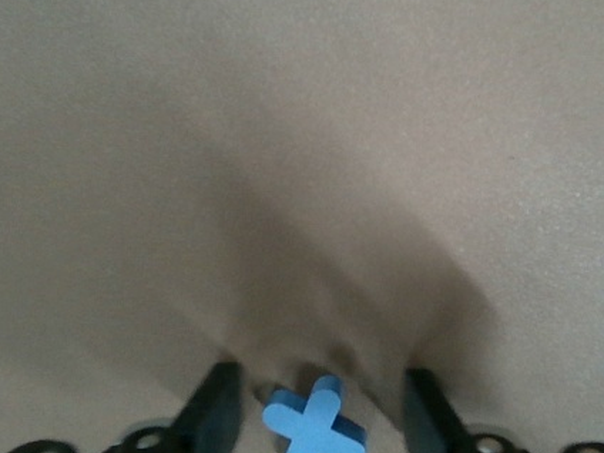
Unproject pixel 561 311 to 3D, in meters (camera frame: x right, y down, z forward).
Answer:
(0.068, 0.022, 0.139)

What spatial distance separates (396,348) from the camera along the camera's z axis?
14.8 cm

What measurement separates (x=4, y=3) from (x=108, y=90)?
0.108ft

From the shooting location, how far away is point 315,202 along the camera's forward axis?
142 mm

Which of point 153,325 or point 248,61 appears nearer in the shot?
point 248,61

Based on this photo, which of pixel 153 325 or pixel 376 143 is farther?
pixel 153 325

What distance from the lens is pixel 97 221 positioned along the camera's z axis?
152 mm

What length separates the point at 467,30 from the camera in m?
0.127

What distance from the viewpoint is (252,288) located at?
15.0 cm

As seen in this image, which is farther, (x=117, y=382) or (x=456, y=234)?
(x=117, y=382)

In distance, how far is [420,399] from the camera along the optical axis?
13.7 centimetres

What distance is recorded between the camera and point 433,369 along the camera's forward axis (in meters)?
0.148

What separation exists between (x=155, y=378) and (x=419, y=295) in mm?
77

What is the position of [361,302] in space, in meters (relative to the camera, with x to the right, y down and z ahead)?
(0.016, 0.020, 0.147)

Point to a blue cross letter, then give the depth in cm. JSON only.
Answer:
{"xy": [312, 426], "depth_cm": 14.7}

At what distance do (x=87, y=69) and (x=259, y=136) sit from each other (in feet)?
0.153

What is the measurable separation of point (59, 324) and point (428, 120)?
0.115 metres

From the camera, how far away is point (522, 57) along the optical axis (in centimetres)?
12.7
